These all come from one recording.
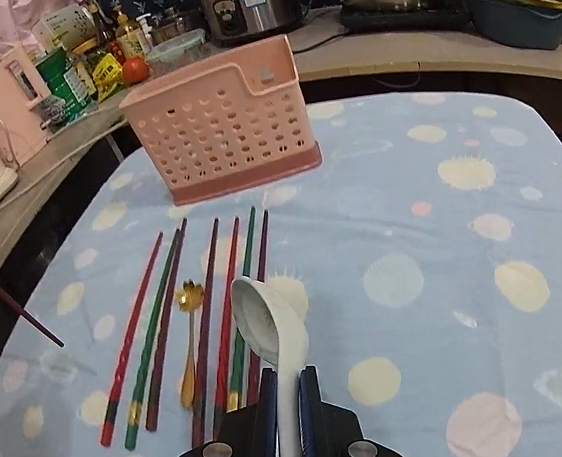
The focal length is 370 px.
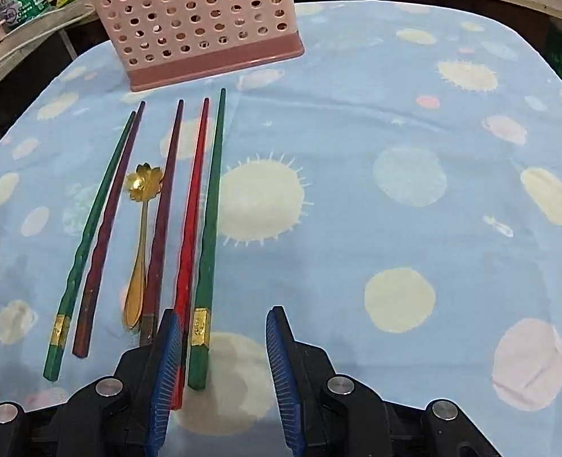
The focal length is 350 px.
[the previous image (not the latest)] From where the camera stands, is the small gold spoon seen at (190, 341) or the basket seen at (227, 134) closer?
small gold spoon
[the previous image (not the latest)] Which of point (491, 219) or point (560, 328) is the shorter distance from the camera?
point (560, 328)
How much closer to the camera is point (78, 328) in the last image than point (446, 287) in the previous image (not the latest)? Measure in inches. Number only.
3.3
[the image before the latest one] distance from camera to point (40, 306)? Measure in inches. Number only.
15.4
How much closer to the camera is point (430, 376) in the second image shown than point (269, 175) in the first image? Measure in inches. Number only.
11.2
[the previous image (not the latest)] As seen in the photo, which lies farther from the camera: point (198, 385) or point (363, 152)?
point (363, 152)
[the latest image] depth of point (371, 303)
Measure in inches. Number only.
6.4
